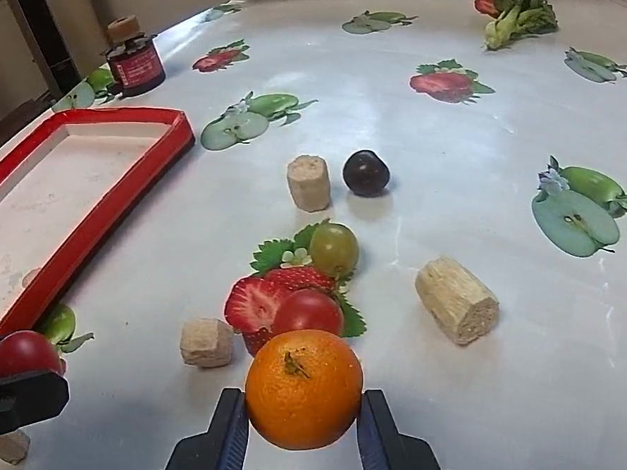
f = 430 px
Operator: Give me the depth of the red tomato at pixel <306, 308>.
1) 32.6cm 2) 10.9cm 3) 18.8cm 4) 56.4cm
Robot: 3
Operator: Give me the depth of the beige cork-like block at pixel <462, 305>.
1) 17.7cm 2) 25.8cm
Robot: 1
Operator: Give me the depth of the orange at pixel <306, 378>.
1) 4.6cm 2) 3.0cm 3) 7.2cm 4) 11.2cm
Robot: 4
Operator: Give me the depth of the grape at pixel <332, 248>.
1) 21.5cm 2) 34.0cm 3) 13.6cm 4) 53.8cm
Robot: 1
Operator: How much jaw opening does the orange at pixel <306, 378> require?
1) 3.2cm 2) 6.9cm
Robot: 1
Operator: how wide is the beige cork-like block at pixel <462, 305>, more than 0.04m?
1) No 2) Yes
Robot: 1
